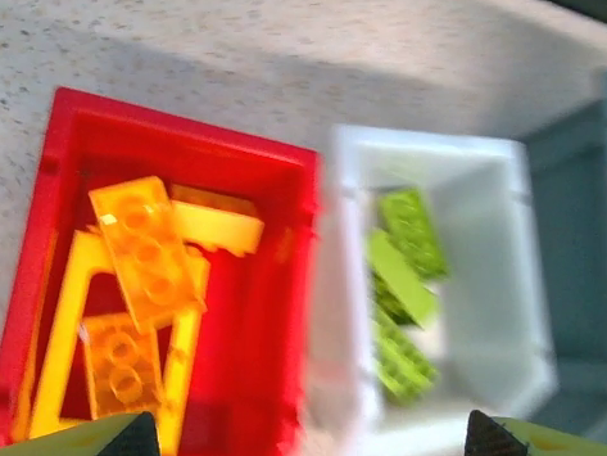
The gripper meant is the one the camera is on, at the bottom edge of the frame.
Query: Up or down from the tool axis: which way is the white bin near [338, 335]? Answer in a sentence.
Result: It's down.
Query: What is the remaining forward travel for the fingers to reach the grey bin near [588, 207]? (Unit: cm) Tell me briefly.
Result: About 19.9 centimeters along the axis.
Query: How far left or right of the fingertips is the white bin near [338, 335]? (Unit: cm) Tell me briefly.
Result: About 1.3 centimeters to the right.
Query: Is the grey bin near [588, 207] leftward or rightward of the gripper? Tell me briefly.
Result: Looks like right.
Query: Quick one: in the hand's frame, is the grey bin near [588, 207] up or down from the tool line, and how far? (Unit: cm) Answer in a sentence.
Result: It's 3.0 centimeters down.
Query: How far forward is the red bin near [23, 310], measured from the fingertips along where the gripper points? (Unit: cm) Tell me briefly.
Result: Roughly 8.6 centimeters ahead of the tips.
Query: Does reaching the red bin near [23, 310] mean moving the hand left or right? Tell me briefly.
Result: My answer: left.
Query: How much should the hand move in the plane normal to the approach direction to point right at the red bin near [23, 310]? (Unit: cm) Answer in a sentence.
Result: Move the gripper 10.8 centimeters to the left and 2.9 centimeters down.
